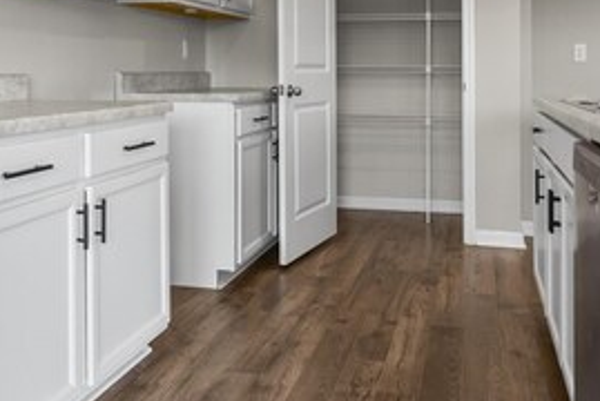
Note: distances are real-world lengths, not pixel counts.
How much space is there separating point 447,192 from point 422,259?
144cm

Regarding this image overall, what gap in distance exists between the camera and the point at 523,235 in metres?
4.36

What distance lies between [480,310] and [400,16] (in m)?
2.51

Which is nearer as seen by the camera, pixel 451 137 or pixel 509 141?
pixel 509 141

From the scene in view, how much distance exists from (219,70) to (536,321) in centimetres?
238

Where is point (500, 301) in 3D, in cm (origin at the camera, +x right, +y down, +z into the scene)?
(84, 42, 328)

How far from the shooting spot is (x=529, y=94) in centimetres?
464

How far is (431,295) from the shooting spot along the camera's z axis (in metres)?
3.37

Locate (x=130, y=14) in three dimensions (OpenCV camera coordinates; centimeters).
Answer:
(-80, -88, 351)

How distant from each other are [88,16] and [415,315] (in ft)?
5.98

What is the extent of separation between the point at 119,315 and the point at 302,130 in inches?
72.7

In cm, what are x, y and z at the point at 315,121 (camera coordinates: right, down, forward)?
(8, -43, 409)

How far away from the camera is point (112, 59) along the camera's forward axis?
3.36 metres

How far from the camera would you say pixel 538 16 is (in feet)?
16.2

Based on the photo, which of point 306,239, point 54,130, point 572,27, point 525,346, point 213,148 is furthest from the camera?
point 572,27

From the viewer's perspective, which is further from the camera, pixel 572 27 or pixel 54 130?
pixel 572 27

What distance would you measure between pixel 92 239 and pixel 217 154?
1.36m

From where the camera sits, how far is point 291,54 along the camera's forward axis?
145 inches

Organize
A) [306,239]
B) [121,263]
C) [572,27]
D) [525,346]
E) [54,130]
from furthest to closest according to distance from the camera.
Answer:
[572,27], [306,239], [525,346], [121,263], [54,130]

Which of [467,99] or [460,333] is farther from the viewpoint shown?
[467,99]

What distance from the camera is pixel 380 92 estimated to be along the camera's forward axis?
5.41 meters

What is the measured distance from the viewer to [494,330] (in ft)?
9.56

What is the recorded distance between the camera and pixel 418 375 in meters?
2.48
